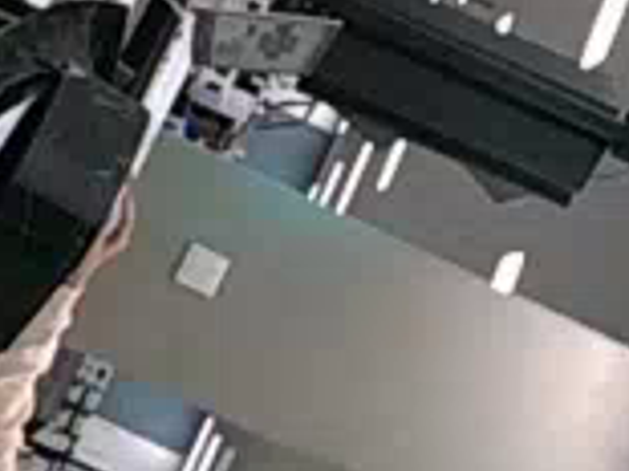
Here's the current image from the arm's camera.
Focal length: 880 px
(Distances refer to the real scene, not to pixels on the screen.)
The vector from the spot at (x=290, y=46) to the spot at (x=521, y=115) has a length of 0.60 m.
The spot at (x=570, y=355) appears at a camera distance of 2.77 m.
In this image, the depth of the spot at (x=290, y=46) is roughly 1.66 m.
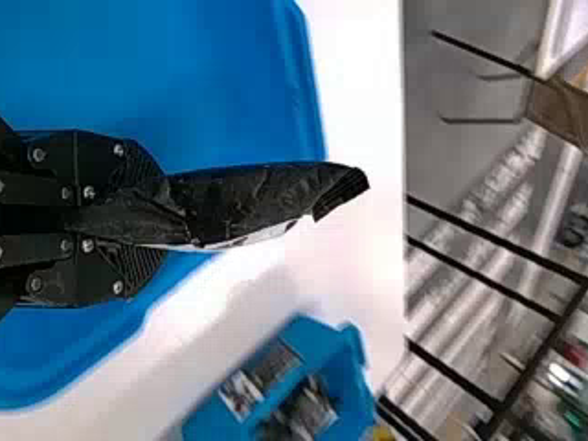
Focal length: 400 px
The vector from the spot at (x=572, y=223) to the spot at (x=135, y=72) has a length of 8.34 m.
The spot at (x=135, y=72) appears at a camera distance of 0.24 m.
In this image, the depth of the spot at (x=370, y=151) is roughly 0.45 m.
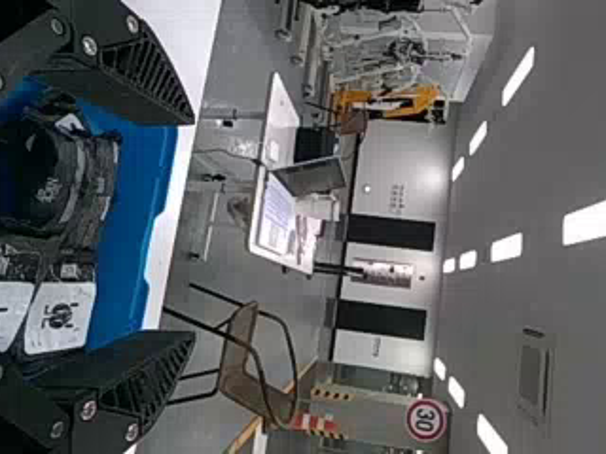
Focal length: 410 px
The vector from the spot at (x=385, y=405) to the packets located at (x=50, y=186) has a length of 8.03 m.
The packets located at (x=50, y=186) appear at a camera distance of 0.39 m.
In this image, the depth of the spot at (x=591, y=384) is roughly 2.84 m.
